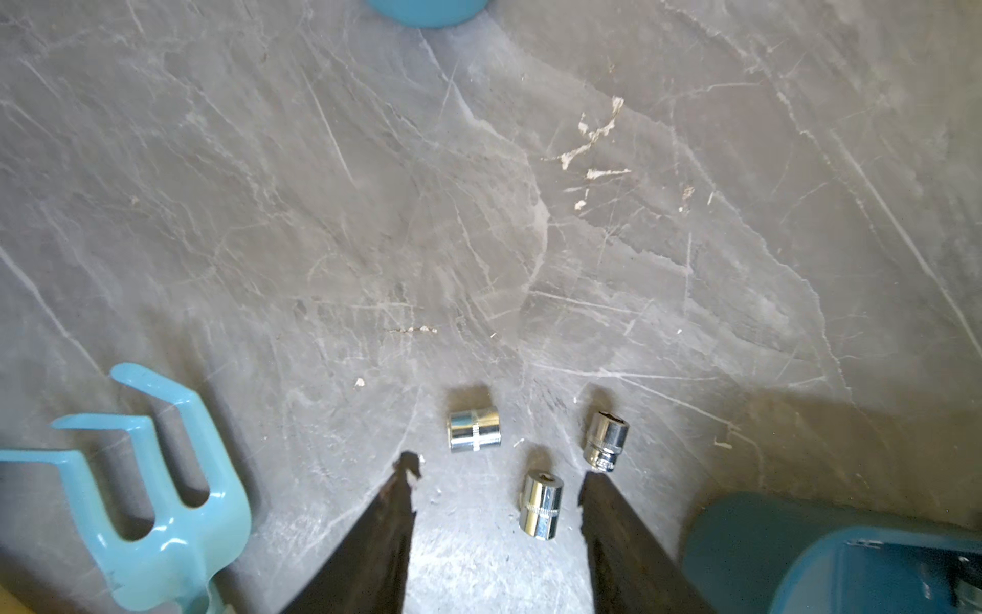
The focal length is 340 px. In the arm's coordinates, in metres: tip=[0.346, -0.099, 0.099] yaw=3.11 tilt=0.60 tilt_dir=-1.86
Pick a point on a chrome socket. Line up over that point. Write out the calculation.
Chrome socket: pixel (608, 429)
Where the gripper would land: (464, 421)
Offset right in the picture ~ 0.075 m
Offset up in the picture ~ -0.005 m
Picture right, in the arm's axes = (cos(yaw), sin(yaw)) = (cos(3.11), sin(3.11)) = (-1.000, 0.032)
Picture up, in the arm's axes = (-sin(yaw), cos(yaw)) = (-0.032, -1.000)
Move = offset right * picture right + offset up * picture up = 0.075 * (-1.000, 0.032) + (-0.005) * (-0.032, -1.000) = (-0.075, 0.007) m
Goal = tip + move = (0.346, -0.099) + (-0.075, 0.007) = (0.271, -0.092) m
Distance to move = sqrt((-0.075)**2 + 0.007**2) = 0.075 m
Lined up to begin with (within 0.02 m)? 0.075 >= 0.02, so no
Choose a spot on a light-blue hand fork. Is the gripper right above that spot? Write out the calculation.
Light-blue hand fork: pixel (161, 568)
Where the gripper would land: (464, 421)
Offset right in the picture ~ -0.136 m
Offset up in the picture ~ -0.056 m
Picture right, in the arm's axes = (cos(yaw), sin(yaw)) = (cos(3.11), sin(3.11)) = (-1.000, 0.032)
Picture up, in the arm's axes = (-sin(yaw), cos(yaw)) = (-0.032, -1.000)
Move = offset right * picture right + offset up * picture up = -0.136 * (-1.000, 0.032) + (-0.056) * (-0.032, -1.000) = (0.138, 0.052) m
Goal = tip + move = (0.346, -0.099) + (0.138, 0.052) = (0.484, -0.047) m
Distance to move = sqrt(0.138**2 + 0.052**2) = 0.147 m
Lined up (within 0.02 m)? 0.147 >= 0.02, so no
